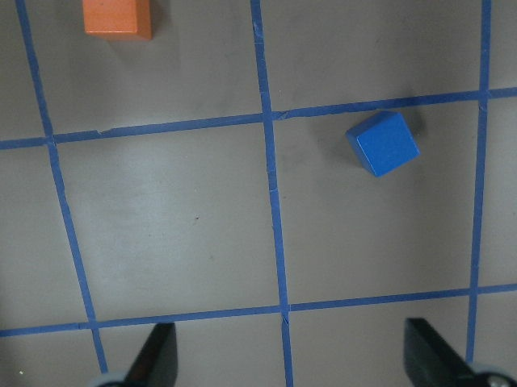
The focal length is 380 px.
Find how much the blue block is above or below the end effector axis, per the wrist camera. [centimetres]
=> 8.2 centimetres up
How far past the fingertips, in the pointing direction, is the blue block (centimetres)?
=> 22.1 centimetres
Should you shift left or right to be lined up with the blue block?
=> right
